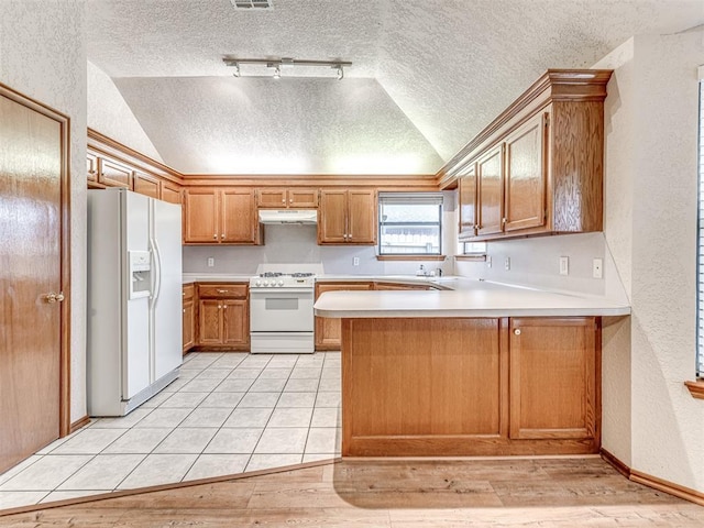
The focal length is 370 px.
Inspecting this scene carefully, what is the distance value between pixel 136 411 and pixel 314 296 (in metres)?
2.24

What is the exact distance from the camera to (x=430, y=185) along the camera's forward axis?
487 centimetres

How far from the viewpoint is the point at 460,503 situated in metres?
1.78

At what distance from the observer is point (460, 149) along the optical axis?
414 cm

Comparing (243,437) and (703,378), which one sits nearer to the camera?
(703,378)

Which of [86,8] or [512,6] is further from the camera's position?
[86,8]

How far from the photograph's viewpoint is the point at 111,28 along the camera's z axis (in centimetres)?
290

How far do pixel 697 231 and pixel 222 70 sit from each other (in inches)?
151

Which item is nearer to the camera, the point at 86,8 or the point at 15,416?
the point at 15,416

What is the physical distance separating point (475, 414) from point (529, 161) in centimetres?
160

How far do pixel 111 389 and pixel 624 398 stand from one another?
330 cm

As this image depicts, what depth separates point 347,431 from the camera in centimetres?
213

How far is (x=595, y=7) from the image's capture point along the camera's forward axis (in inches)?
74.0

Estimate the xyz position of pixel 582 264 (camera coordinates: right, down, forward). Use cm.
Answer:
(145, 0, 233)

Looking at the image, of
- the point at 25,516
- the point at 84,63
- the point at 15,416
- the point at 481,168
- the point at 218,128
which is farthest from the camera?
the point at 218,128

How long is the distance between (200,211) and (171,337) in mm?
2013

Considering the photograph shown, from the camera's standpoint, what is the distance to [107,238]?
8.98ft

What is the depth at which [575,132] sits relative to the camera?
2107 millimetres

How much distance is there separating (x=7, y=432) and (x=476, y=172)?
373cm

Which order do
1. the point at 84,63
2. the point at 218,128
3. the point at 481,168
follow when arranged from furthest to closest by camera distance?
the point at 218,128, the point at 481,168, the point at 84,63

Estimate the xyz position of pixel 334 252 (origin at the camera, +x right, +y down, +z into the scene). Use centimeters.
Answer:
(-24, -16, 520)

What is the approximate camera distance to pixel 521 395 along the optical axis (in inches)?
83.9

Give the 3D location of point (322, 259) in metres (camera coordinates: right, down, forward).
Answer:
(-0.41, -0.07, 5.20)
